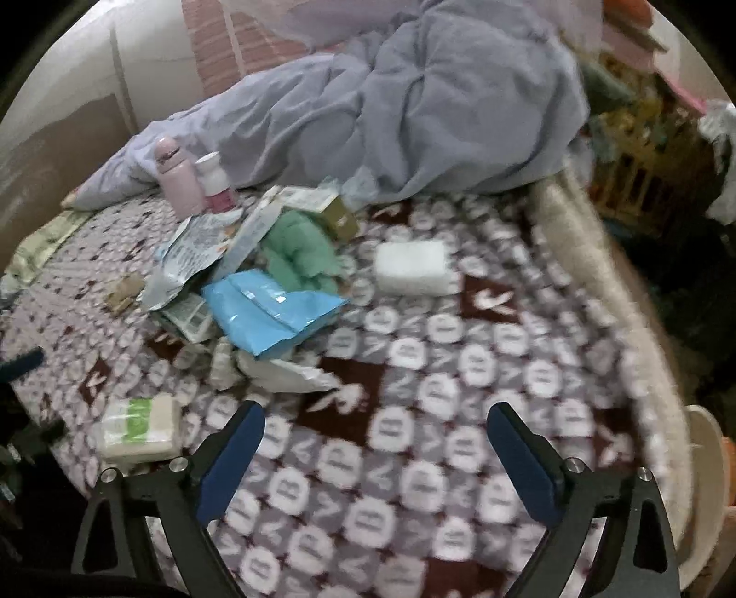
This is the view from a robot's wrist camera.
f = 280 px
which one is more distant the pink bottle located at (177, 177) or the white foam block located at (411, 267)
The pink bottle
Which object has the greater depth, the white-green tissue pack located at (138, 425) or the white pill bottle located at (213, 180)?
The white pill bottle
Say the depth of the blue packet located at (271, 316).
177mm
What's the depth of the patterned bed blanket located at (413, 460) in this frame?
139mm
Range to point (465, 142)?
221mm
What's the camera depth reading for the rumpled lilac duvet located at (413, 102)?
226mm
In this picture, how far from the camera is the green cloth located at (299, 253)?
232mm
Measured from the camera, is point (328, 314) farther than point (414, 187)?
No
